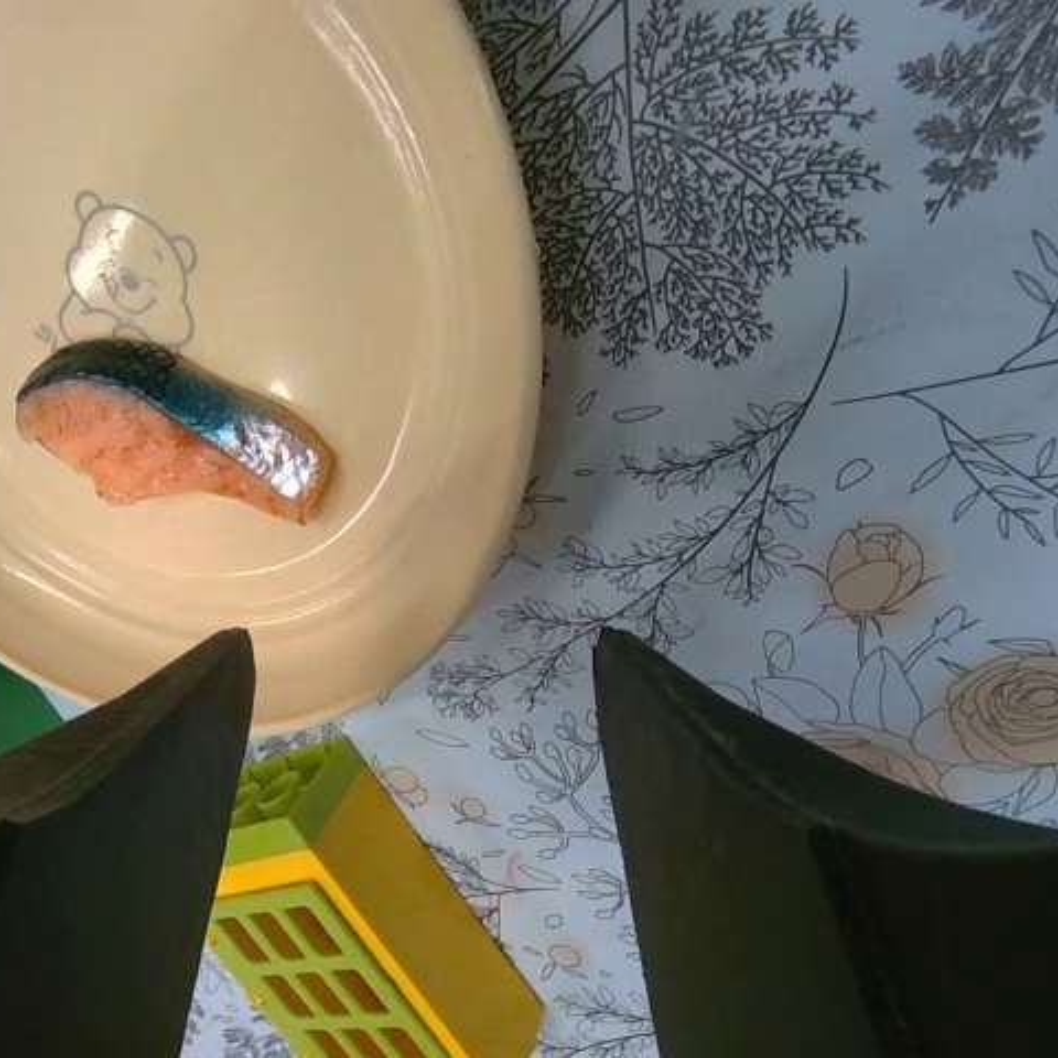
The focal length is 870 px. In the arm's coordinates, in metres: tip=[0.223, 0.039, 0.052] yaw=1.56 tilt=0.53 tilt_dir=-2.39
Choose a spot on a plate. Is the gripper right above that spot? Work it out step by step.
Plate: at (270, 188)
Going straight down, the gripper lands at: (453, 606)
Error right in the image ≈ -0.047 m
Error up in the image ≈ 0.068 m
Image right, in the arm's axes = (cos(yaw), sin(yaw)) = (cos(1.56), sin(1.56)) = (0.011, 1.000)
Image up, in the arm's axes = (-sin(yaw), cos(yaw)) = (-1.000, 0.011)
Move = error right * image right + error up * image up = -0.047 * (0.011, 1.000) + 0.068 * (-1.000, 0.011) = (-0.069, -0.046) m
Goal = tip + move = (0.223, 0.039) + (-0.069, -0.046) = (0.154, -0.007) m
Length of the move = sqrt((-0.069)^2 + (-0.046)^2) = 0.083 m
Lined up (within 0.02 m)? 0.083 >= 0.02, so no
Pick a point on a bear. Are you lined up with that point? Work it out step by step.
Bear: at (128, 270)
Going straight down, the gripper lands at: (453, 606)
Error right in the image ≈ -0.085 m
Error up in the image ≈ 0.050 m
Image right, in the arm's axes = (cos(yaw), sin(yaw)) = (cos(1.56), sin(1.56)) = (0.011, 1.000)
Image up, in the arm's axes = (-sin(yaw), cos(yaw)) = (-1.000, 0.011)
Move = error right * image right + error up * image up = -0.085 * (0.011, 1.000) + 0.050 * (-1.000, 0.011) = (-0.051, -0.084) m
Goal = tip + move = (0.223, 0.039) + (-0.051, -0.084) = (0.172, -0.045) m
Length of the move = sqrt((-0.051)^2 + (-0.084)^2) = 0.098 m
Lined up (within 0.02 m)? 0.098 >= 0.02, so no
